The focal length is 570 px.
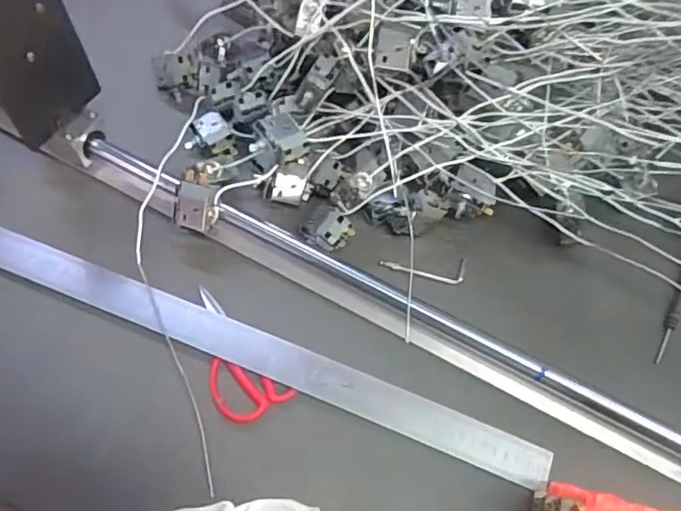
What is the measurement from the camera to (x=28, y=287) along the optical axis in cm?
55.4

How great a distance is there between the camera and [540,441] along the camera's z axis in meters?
0.485

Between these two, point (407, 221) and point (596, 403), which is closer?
point (596, 403)

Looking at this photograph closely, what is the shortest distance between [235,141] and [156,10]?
10.99 inches

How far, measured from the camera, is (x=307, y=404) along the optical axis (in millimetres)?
495

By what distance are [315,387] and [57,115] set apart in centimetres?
37.5

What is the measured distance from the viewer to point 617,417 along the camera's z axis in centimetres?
47.2

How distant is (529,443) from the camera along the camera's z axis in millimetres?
483

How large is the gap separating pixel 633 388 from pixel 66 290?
54.6cm

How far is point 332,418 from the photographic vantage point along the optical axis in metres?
0.491

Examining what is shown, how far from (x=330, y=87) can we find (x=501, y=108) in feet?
0.547

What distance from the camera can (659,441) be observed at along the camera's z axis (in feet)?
1.522

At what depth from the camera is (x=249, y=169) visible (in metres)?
0.611

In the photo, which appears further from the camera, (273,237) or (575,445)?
(273,237)

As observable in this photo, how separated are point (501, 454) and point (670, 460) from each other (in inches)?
5.65

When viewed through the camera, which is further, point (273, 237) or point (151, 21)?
point (151, 21)

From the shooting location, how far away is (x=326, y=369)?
0.507 m

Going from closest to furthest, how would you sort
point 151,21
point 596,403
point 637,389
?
1. point 596,403
2. point 637,389
3. point 151,21

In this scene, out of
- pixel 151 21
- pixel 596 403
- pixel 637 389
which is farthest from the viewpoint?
pixel 151 21

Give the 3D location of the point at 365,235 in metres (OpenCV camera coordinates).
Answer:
(0.027, -0.021, 0.604)

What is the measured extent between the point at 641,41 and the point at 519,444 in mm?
403

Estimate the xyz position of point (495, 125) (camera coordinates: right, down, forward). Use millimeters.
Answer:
(148, -123, 549)

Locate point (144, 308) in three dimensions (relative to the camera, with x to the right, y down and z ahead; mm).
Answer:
(-182, 50, 539)
